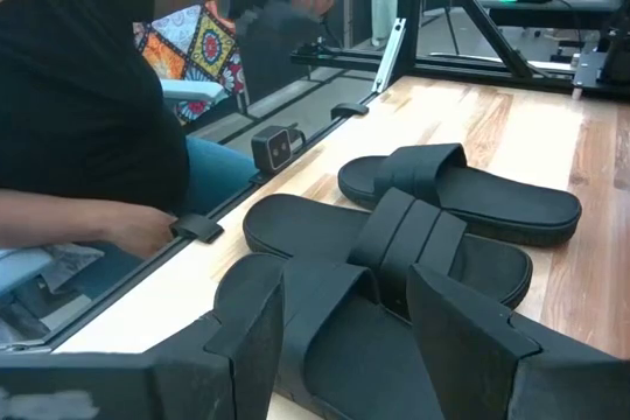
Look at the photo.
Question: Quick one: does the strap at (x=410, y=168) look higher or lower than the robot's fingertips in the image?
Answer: higher

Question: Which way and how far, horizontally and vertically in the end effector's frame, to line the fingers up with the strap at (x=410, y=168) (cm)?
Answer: right 8.6 and down 3.6

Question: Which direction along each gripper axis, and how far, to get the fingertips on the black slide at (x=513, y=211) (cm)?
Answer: right 17.9, down 6.9 and forward 23.9

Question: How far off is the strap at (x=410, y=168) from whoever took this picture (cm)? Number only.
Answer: 38.0

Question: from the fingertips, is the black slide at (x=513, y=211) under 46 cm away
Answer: yes

